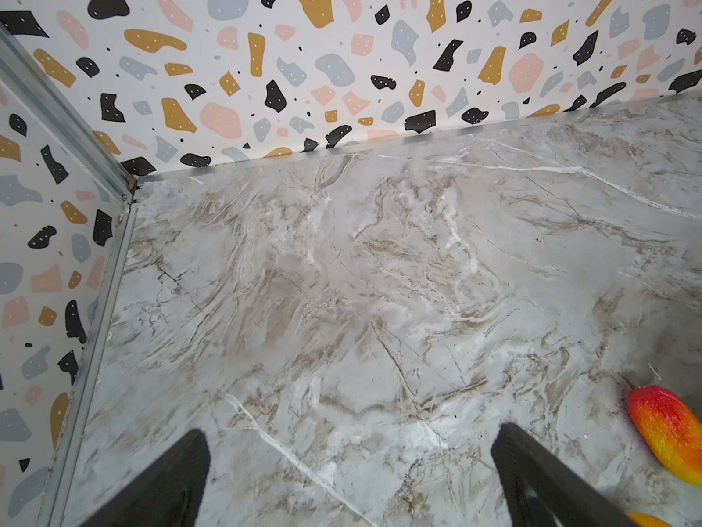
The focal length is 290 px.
Is the camera more than 0.5 m away from the point at (565,427)?
a: Yes
b: No
b: No
How far from the camera would you say the point at (182,34) is?
a: 0.381 m
b: 0.203 m
a: 0.381 m
How distant is the point at (394,144) from the point at (558,264)?
a: 0.566 m
b: 0.305 m
b: 0.305 m
